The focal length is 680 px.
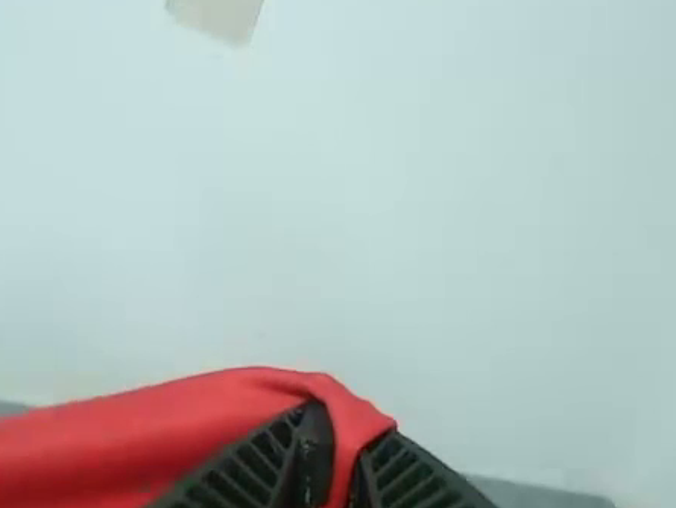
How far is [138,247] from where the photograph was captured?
0.54 meters

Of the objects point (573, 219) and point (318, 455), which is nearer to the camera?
point (318, 455)

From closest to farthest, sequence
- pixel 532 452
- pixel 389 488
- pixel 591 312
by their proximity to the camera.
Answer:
pixel 389 488 → pixel 591 312 → pixel 532 452

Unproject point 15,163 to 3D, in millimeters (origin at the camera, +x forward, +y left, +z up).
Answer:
(507, 226, 63)

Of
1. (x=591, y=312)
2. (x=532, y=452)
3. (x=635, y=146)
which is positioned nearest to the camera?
(x=635, y=146)

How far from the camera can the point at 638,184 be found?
56.7 cm

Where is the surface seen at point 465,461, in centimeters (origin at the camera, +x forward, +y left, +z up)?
(67.4, -12.9, -20.9)

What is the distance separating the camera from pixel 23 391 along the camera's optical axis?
58.3 cm

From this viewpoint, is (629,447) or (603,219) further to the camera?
(629,447)

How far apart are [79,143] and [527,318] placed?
0.39 meters

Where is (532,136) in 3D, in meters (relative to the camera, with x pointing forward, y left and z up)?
(0.539, -0.153, 0.093)

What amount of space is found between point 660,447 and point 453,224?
34.1 centimetres

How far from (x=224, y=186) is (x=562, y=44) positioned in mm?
276

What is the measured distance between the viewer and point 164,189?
527 mm

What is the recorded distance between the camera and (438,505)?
98mm

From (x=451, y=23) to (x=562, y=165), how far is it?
5.72 inches

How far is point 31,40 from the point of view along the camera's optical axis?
1.566ft

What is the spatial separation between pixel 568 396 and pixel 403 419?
167 millimetres

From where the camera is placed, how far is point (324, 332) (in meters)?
0.59

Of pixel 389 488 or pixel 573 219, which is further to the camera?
pixel 573 219

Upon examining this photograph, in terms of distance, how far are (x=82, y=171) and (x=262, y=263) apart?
5.75 inches

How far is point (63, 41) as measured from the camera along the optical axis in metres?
0.48

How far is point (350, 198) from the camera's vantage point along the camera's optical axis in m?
0.54
